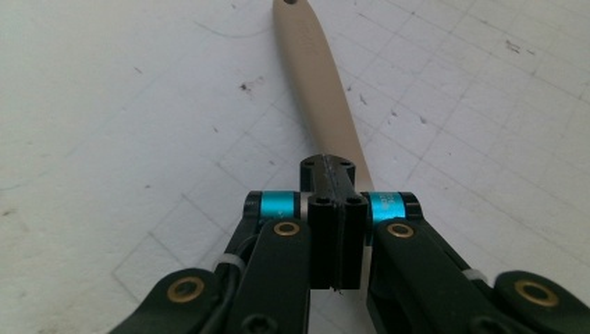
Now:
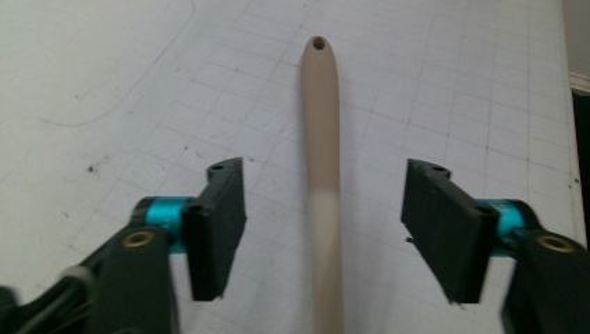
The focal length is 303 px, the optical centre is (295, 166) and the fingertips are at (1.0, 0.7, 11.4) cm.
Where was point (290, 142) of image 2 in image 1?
[471, 111]
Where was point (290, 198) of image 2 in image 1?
[467, 177]
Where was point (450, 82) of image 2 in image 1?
out of view
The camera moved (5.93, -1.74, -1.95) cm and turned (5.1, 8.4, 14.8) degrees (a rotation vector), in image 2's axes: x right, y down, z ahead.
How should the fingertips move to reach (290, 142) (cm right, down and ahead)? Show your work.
In image 1: (471, 111)
Lens distortion: small
Without the rotation = (471, 111) rotated by (-5.1, -8.4, -14.8) degrees = (399, 107)
Shift in x = 399 - 290 = 109 px
Pixels from centre = 399 - 295 = 104 px
Depth = (focal length · move right - pixels from centre · move ahead) / shift = (303 · 5.93 - 104 · (-1.95)) / 109 = (1796.79 - (-202.8)) / 109 = 1999.59 / 109 = 18.3 cm
Right of the camera = (x - centre x) · depth / focal length = (290 - 295) · 18.3 / 303 = -0.3 cm
Down from the camera = (y - centre y) · depth / focal length = (142 - 166) · 18.3 / 303 = -1.4 cm
Offset = (right, down, depth) - fingertips = (-0.3, -1.4, 18.3) - (1.0, 0.7, 11.4) = (-1.3, -2.1, 6.9) cm
Between the fingers? no
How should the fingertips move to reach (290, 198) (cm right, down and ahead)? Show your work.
In image 1: (467, 177)
Lens distortion: small
Without the rotation = (467, 177) rotated by (-5.1, -8.4, -14.8) degrees = (414, 166)
Shift in x = 414 - 290 = 124 px
Pixels from centre = 414 - 295 = 119 px
Depth = (focal length · move right - pixels from centre · move ahead) / shift = (303 · 5.93 - 119 · (-1.95)) / 124 = (1796.79 - (-232.05)) / 124 = 2028.84 / 124 = 16.4 cm
Right of the camera = (x - centre x) · depth / focal length = (290 - 295) · 16.4 / 303 = -0.3 cm
Down from the camera = (y - centre y) · depth / focal length = (198 - 166) · 16.4 / 303 = 1.7 cm
Offset = (right, down, depth) - fingertips = (-0.3, 1.7, 16.4) - (1.0, 0.7, 11.4) = (-1.3, 1.0, 5.0) cm
Between the fingers? no
